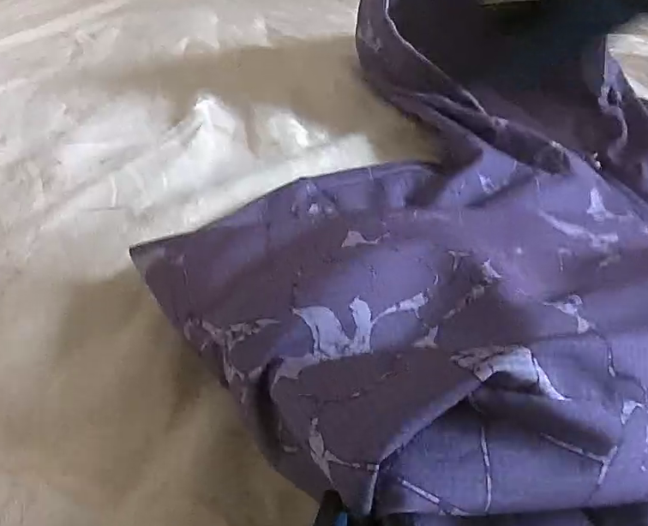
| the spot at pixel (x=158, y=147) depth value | 14.1 in |
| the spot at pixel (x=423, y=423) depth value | 5.2 in |
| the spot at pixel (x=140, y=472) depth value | 7.0 in |
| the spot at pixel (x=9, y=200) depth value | 12.6 in |
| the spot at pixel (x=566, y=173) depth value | 12.0 in |
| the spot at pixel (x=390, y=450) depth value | 5.0 in |
